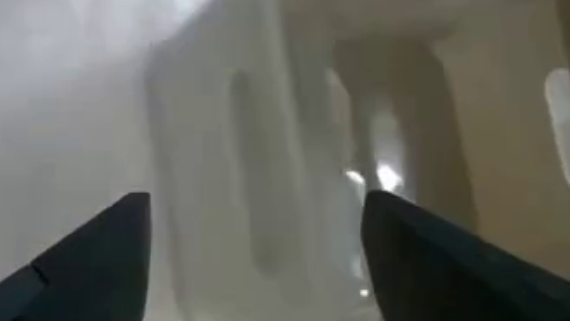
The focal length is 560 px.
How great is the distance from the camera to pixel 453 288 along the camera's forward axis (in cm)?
8.2

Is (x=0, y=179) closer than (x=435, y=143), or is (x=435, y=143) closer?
(x=0, y=179)

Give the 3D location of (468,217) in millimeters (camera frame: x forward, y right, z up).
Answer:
(270, 82, -26)

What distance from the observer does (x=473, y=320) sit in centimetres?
7.7

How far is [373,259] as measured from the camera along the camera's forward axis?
0.352 feet

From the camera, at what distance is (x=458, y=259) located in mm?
82

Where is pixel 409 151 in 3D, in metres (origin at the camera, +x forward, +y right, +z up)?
(0.267, 0.056, 0.004)

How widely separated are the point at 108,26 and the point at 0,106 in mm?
52

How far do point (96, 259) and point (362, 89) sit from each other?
0.657ft

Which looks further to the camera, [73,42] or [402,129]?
[402,129]

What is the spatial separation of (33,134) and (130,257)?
117mm

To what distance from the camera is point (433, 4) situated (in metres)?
0.24

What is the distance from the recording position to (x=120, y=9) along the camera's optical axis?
0.689 feet

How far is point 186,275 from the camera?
20.5 cm

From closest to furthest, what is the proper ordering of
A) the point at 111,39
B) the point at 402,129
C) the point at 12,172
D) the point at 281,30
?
the point at 281,30 < the point at 12,172 < the point at 111,39 < the point at 402,129

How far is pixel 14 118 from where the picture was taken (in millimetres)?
178

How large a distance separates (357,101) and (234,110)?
0.10 metres

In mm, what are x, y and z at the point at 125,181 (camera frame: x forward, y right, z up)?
(201, -58, -8)

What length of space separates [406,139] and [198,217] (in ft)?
0.38

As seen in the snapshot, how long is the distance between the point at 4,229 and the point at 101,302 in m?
0.12

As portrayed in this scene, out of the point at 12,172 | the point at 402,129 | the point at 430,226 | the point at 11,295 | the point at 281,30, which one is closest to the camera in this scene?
the point at 11,295

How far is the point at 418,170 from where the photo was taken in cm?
26.7
